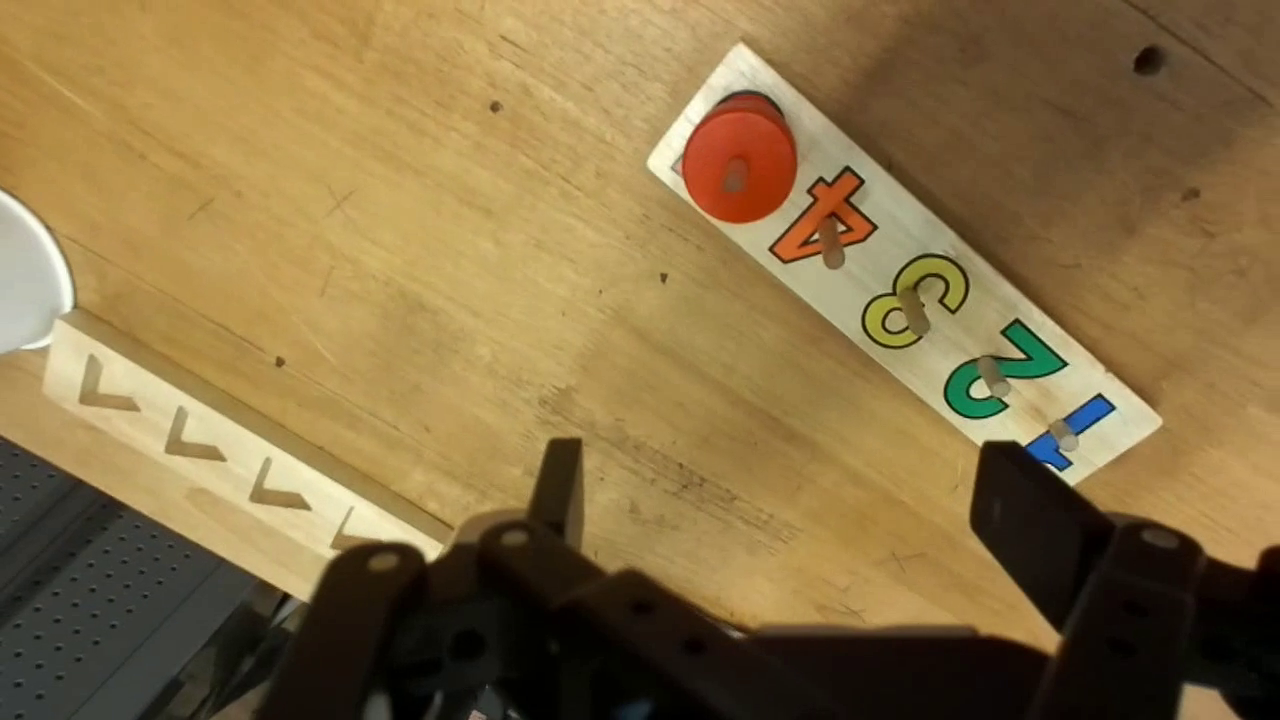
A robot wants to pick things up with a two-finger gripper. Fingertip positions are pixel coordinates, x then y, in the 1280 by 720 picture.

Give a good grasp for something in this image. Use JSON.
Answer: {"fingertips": [[777, 269], [886, 215]]}

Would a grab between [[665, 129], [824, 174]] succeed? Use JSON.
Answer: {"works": true}

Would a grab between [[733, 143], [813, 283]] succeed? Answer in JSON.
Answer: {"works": false, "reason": "finger_hits_object"}

